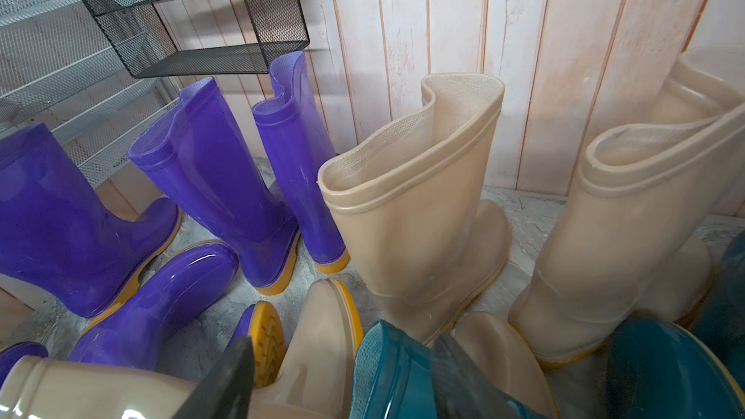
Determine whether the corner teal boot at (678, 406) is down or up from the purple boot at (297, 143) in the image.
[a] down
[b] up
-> a
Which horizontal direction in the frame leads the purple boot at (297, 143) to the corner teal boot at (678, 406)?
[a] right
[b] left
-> a
